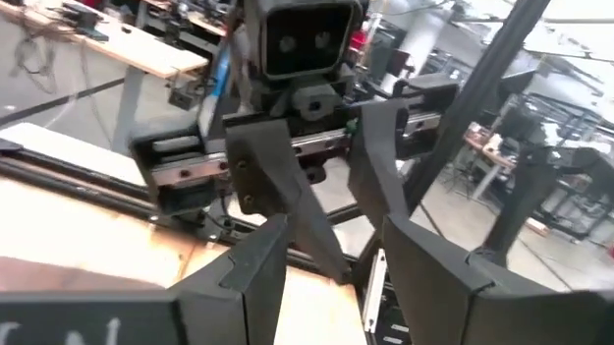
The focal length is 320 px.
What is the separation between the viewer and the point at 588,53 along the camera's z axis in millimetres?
4037

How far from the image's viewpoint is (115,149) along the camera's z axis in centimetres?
213.3

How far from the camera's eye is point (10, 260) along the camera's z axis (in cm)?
35.1

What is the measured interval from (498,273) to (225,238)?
59.0 centimetres

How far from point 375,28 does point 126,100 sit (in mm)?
3595

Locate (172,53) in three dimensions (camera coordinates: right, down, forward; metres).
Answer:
(-0.825, -0.729, 1.950)

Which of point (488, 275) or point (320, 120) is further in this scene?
point (320, 120)

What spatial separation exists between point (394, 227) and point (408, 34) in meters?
5.101

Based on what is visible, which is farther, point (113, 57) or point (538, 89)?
point (538, 89)

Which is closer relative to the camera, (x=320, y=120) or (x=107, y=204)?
(x=320, y=120)

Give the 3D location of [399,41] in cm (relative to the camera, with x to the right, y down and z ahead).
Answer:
(133.5, -188.9, 458.2)

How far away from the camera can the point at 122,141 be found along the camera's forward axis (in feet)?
6.974

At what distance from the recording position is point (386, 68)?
12.518 ft

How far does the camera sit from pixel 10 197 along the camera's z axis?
1.650 ft

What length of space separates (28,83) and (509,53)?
327.8 centimetres

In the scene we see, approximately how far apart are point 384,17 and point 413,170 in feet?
14.961

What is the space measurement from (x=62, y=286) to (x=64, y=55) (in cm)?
328.3

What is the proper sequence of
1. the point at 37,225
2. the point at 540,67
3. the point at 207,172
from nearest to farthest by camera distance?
the point at 207,172, the point at 37,225, the point at 540,67

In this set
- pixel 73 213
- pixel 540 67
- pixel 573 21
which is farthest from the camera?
pixel 540 67

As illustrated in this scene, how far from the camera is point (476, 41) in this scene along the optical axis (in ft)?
15.454

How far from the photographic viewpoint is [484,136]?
515.1 cm

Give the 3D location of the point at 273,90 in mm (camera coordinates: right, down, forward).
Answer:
(-18, -44, 171)

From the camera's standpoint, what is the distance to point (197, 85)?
2131 millimetres
